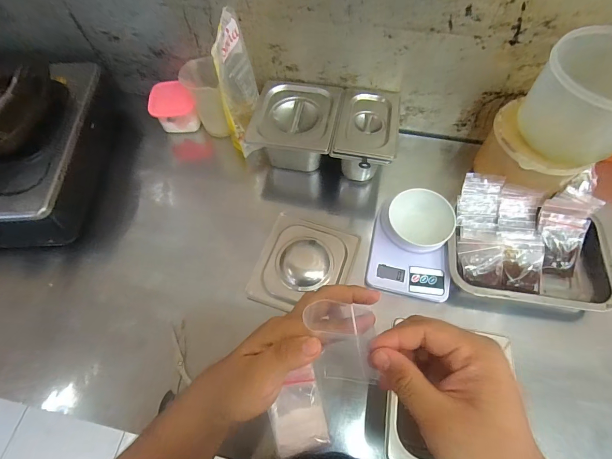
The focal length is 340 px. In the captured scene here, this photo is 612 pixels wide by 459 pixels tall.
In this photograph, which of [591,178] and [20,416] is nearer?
[591,178]

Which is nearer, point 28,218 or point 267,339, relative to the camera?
point 267,339

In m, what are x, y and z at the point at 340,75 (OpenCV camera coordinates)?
(0.068, -0.299, 0.658)

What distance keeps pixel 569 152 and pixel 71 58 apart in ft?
3.22

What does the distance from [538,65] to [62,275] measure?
0.90 m

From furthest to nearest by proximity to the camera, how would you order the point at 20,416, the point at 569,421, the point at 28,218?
1. the point at 20,416
2. the point at 28,218
3. the point at 569,421

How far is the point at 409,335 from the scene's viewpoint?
0.24 m

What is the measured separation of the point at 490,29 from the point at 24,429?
1774 millimetres

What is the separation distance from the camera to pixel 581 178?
0.62m

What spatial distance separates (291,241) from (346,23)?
1.254 feet

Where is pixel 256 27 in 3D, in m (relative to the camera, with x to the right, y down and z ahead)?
(-0.090, -0.363, 0.608)

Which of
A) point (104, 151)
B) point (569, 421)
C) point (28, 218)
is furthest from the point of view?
point (104, 151)

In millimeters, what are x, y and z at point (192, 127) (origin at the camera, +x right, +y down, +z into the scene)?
(-255, -229, 760)

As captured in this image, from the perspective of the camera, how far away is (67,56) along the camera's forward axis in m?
0.74

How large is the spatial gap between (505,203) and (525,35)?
0.27m

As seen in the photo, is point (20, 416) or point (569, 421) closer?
point (569, 421)

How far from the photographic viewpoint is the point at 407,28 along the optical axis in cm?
55.6

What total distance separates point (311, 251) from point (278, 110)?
0.29 m

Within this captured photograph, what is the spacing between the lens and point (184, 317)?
57.3 cm

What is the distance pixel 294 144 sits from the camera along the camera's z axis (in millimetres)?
628

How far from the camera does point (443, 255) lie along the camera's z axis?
586 mm

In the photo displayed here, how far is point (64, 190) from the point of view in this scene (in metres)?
0.60

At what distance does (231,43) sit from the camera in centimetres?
57.3
